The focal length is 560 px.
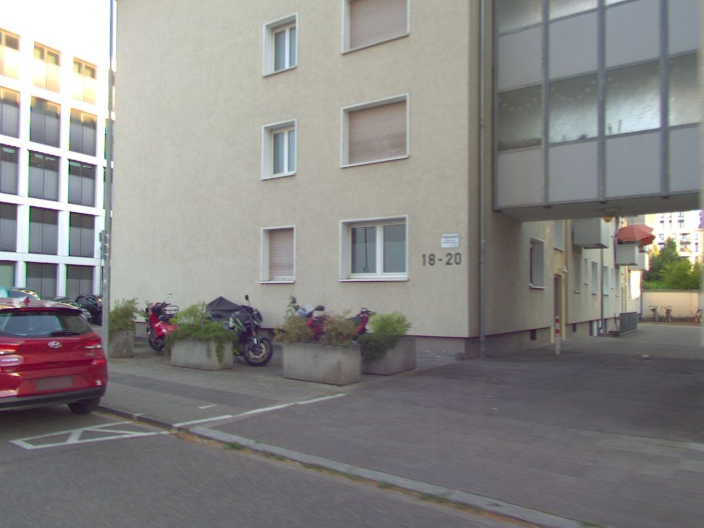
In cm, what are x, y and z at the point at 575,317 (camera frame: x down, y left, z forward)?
(198, -827, 2195)

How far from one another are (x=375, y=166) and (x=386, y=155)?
1.41 feet

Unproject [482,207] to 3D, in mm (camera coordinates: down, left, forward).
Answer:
(-1192, -2809, 12649)

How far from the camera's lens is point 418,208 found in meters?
12.8

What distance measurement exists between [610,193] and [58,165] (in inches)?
1332

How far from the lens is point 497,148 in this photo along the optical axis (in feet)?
44.6

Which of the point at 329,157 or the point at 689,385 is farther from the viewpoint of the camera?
the point at 329,157

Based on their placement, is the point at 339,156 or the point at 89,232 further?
the point at 89,232

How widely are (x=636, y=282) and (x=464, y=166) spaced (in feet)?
111

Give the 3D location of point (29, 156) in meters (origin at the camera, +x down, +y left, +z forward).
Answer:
(-6.60, 20.24, 33.48)

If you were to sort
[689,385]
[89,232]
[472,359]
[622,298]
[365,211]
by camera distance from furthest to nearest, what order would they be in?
[89,232] > [622,298] > [365,211] > [472,359] > [689,385]

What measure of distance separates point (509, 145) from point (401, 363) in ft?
21.3

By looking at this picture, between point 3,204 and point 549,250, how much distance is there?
1187 inches

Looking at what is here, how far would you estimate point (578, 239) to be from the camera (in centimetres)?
2189

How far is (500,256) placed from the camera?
45.9ft

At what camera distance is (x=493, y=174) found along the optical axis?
13583 millimetres

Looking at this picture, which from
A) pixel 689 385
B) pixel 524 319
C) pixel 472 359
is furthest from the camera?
pixel 524 319

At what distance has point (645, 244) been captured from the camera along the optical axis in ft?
113

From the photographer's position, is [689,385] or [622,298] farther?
[622,298]

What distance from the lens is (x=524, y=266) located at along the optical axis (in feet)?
52.3

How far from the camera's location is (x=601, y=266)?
28.0m

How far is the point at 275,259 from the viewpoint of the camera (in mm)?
15088

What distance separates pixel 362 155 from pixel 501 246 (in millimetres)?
4007
